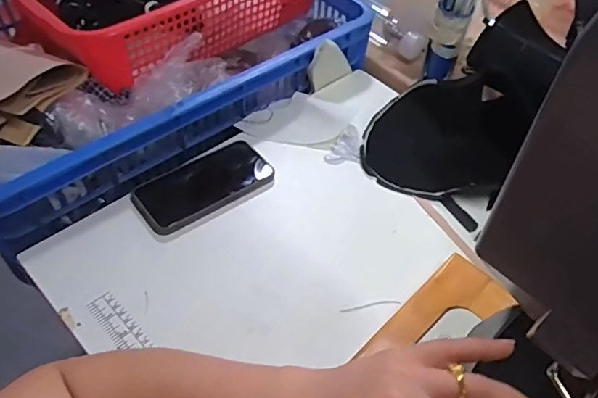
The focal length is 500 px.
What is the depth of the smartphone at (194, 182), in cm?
59.3
